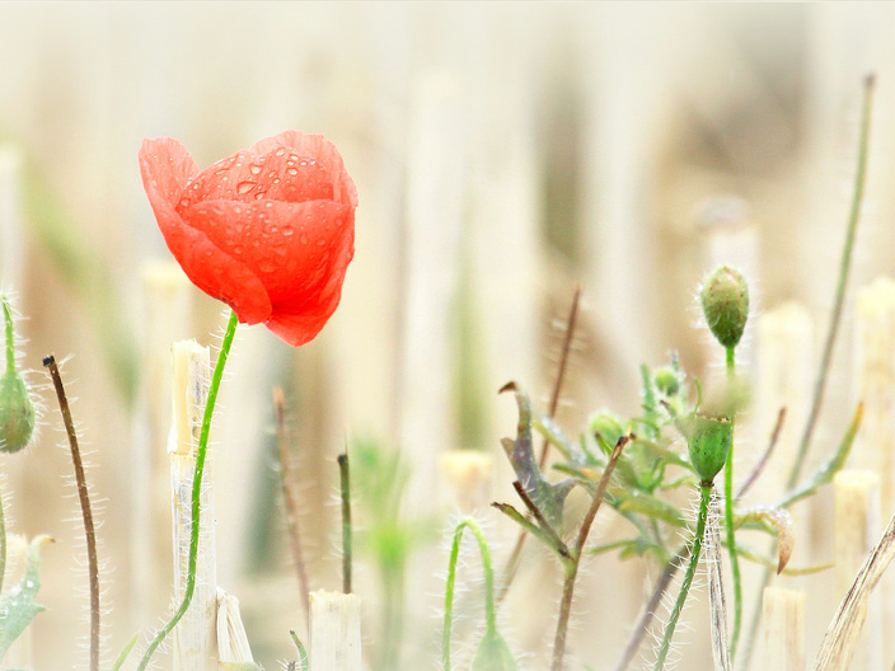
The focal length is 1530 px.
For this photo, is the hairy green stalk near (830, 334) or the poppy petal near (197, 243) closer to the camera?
the poppy petal

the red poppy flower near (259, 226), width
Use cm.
5.0 cm

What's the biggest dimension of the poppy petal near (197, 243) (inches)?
1.6 in

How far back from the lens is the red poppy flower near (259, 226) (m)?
0.307 m

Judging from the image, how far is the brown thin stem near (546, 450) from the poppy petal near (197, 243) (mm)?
105 mm

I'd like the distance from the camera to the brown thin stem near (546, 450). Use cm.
36.7 cm

